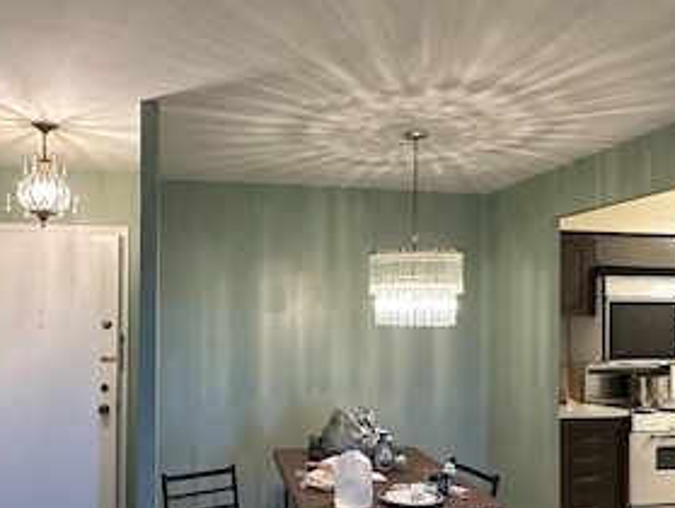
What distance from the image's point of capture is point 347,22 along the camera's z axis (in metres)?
2.08

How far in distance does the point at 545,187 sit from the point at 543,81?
1715mm

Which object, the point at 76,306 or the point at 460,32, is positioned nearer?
the point at 460,32

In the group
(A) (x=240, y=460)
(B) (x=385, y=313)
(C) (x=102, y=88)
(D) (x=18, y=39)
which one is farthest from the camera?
(A) (x=240, y=460)

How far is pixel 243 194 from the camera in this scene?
14.5 ft

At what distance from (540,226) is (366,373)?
4.99ft

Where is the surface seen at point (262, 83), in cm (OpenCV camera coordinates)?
(-31, -66, 258)

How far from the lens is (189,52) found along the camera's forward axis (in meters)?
2.25

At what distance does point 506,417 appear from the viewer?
4497 millimetres

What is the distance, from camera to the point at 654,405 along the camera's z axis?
4.75 metres

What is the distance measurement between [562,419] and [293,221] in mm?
2185

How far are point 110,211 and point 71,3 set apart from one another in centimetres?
212

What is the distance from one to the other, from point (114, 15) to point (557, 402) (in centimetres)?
332

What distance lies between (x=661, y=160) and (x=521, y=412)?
185 cm

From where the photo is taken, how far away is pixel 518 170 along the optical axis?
4176 millimetres

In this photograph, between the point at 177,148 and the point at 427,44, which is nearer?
the point at 427,44

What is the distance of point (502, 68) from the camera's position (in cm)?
248

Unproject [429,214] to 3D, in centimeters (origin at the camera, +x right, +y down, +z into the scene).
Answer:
(64, -26, 477)

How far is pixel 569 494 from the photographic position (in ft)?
13.5

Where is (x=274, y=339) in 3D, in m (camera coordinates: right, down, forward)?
(-0.46, 0.62, 4.39)

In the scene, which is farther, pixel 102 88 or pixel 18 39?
pixel 102 88

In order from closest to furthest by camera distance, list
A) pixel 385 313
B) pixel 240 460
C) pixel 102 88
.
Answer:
pixel 102 88
pixel 385 313
pixel 240 460

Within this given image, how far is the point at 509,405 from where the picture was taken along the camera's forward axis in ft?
14.7
